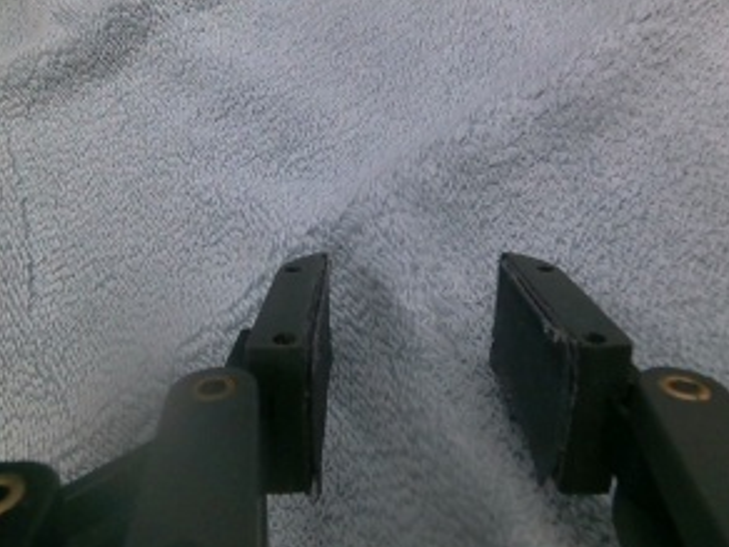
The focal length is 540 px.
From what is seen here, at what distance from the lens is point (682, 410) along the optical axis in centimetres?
6.2

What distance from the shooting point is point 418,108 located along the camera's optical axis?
0.159 metres

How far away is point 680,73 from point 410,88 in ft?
0.241

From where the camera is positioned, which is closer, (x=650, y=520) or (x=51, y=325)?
(x=650, y=520)

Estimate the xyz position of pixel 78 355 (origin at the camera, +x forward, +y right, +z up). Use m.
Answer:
(0.134, -0.071, -0.020)

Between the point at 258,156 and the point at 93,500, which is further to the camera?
the point at 258,156

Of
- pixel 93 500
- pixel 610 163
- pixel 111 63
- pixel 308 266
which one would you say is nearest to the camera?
pixel 93 500

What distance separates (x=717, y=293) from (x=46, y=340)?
0.508ft

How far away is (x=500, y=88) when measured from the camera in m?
0.151

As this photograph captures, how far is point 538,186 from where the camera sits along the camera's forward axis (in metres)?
0.130

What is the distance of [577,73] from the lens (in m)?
0.145

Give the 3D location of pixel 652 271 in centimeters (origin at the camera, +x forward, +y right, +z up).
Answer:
(11.2, 6.0, 0.1)

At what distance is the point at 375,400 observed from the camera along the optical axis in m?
0.108

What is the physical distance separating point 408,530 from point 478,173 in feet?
0.270

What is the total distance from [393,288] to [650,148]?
2.92 inches

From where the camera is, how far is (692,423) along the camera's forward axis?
0.060 meters

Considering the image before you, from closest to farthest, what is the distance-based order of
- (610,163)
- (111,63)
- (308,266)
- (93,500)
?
(93,500) < (308,266) < (610,163) < (111,63)

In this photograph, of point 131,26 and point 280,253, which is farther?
point 131,26

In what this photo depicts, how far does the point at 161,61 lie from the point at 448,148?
0.109 metres

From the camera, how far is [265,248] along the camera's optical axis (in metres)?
0.135

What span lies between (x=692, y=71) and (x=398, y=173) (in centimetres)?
8.5

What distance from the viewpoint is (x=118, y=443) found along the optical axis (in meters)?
0.116

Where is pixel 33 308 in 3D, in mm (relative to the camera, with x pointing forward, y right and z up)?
(145, -88, -9)
